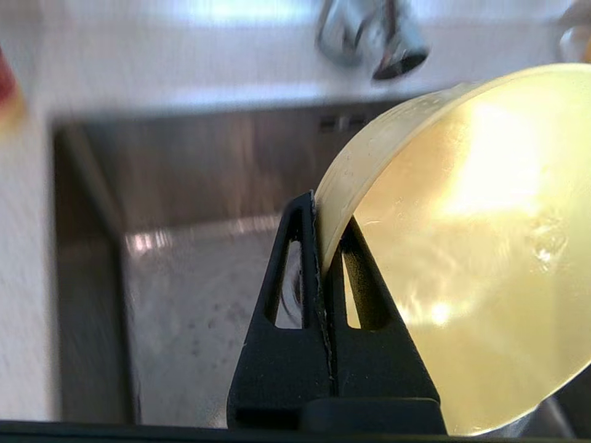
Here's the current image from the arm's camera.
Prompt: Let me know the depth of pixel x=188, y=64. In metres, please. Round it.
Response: 0.35

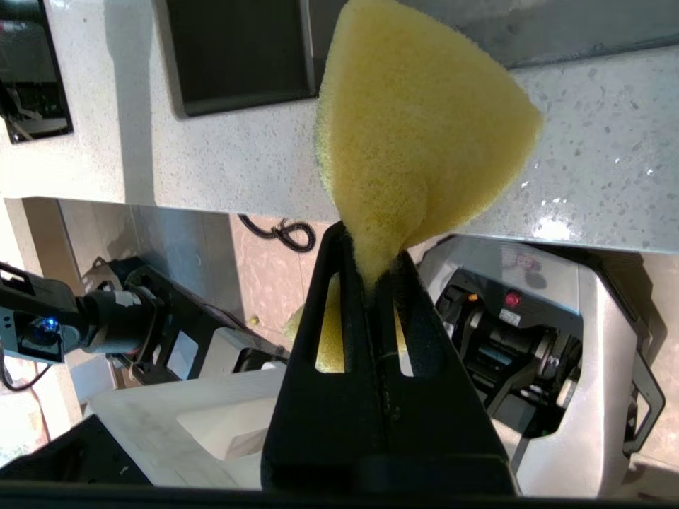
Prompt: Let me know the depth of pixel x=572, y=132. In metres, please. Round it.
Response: 0.25

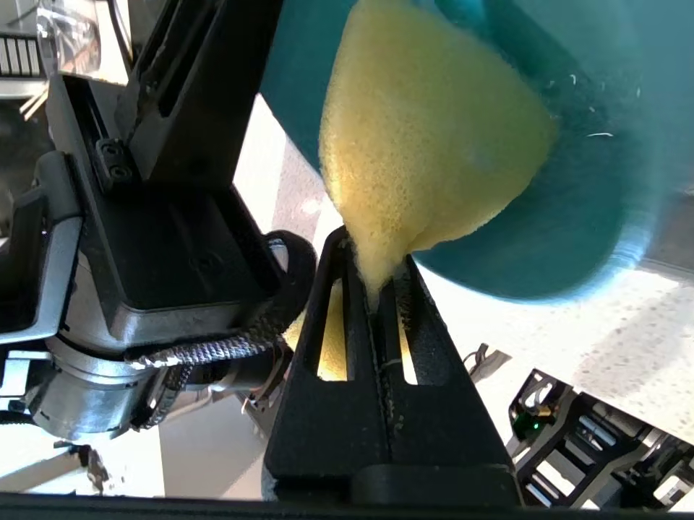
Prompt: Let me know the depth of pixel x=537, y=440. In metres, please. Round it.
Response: 0.99

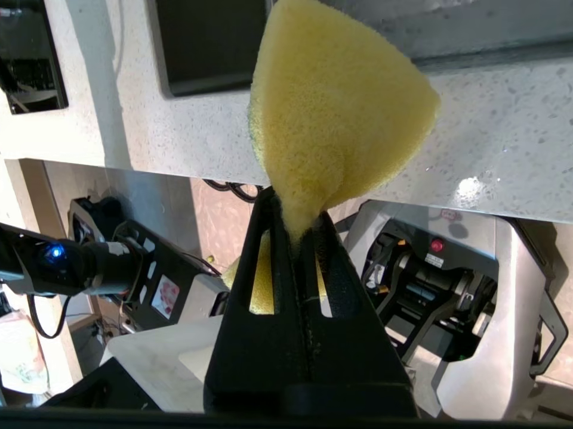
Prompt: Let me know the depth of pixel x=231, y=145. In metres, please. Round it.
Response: 0.43

